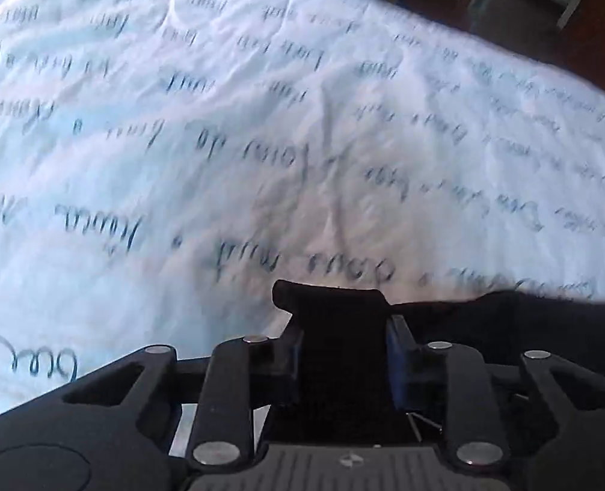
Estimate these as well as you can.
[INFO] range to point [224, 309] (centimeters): 18.6
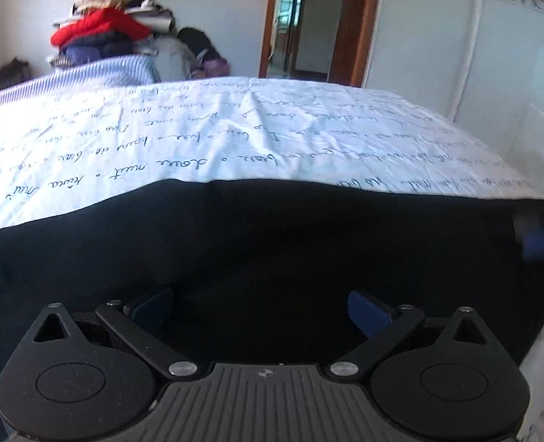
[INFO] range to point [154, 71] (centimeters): 85.7
